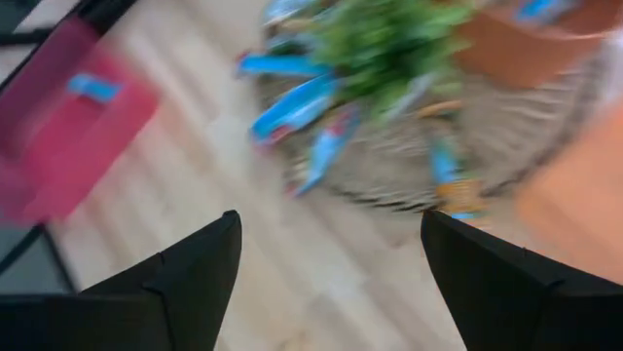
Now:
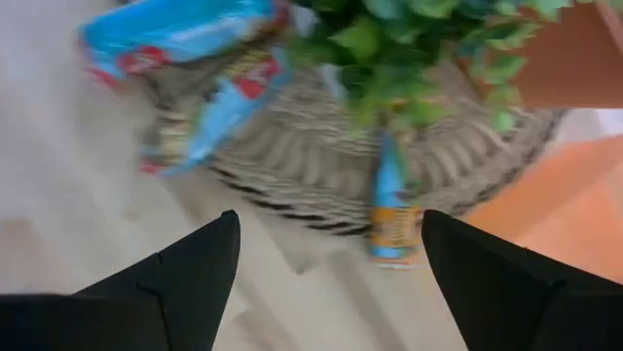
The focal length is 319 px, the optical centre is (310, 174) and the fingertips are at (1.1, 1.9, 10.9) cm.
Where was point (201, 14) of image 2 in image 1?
[303, 101]
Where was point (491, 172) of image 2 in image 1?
[540, 139]
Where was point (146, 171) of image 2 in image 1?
[286, 192]
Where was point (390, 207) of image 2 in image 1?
[447, 182]
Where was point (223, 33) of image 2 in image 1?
[316, 107]
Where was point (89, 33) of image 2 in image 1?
[253, 129]
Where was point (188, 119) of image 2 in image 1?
[306, 158]
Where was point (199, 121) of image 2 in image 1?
[312, 157]
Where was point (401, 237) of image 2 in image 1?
[463, 204]
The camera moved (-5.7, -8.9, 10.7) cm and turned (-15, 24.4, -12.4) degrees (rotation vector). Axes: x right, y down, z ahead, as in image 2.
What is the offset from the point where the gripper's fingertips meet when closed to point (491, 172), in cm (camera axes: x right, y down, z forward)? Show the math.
Match in image 1: (540, 139)
Lens distortion: small
With the camera's turn undone = (540, 139) rotated by (15, -24.4, 12.4) degrees = (390, 95)
Shift in x = 390 − 491 = -101 px
Pixels from centre = 390 − 310 = 80 px
Depth = (focal length × move right − pixels from centre × move ahead) / shift = (319 × (-5.7) − 80 × 10.7) / (-101) = (-1818.3 − 856) / (-101) = -2674.3 / (-101) = 26.5 cm
Right of the camera ≈ 15.2 cm
Down from the camera ≈ -0.2 cm
From the fingertips = (right, down, depth) − fingertips = (15.2, -0.2, 26.5) − (1.1, 1.9, 10.9) = (14.1, -2.1, 15.6) cm
Would closing now pinch that exact spot? no
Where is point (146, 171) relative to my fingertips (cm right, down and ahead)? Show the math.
Match in image 1: (286, 192)
Lens distortion: small
With the camera's turn undone = (286, 192) rotated by (15, -24.4, 12.4) degrees = (139, 80)
Shift in y = 80 − 171 = -91 px
Pixels from centre = 80 − 174 = -94 px
Depth = (focal length × move down − pixels from centre × move ahead) / shift = (319 × (-8.9) − (-94) × 10.7) / (-91) = (-2839.1 − (-1005.8)) / (-91) = -1833.3 / (-91) = 20.1 cm
Right of the camera = (x − centre x) × depth / focal length = (146 − 310) × 20.1 / 319 = -10.3 cm
Down from the camera = (y − centre y) × depth / focal length = (171 − 174) × 20.1 / 319 = -0.2 cm
From the fingertips = (right, down, depth) − fingertips = (-10.3, -0.2, 20.1) − (1.1, 1.9, 10.9) = (-11.4, -2.1, 9.2) cm
Would closing now pinch that exact spot? no
